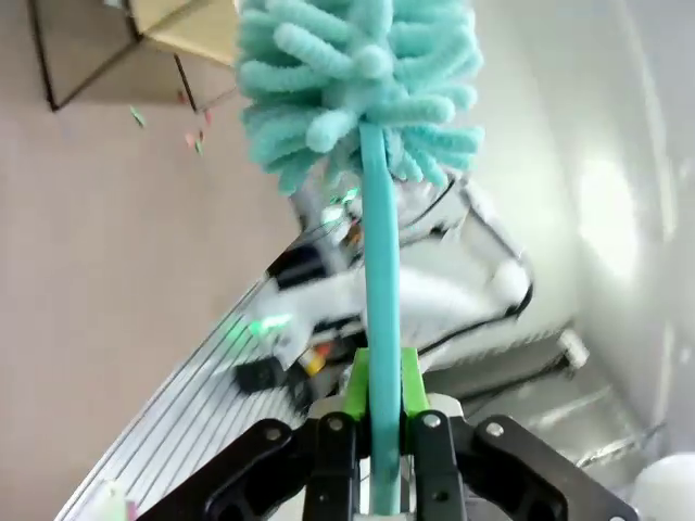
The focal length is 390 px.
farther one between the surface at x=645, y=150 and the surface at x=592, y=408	the surface at x=592, y=408
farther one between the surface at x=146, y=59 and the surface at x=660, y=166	the surface at x=660, y=166
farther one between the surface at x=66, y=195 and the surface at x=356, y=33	the surface at x=66, y=195
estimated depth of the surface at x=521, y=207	349 centimeters
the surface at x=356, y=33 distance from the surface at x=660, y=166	231 centimeters
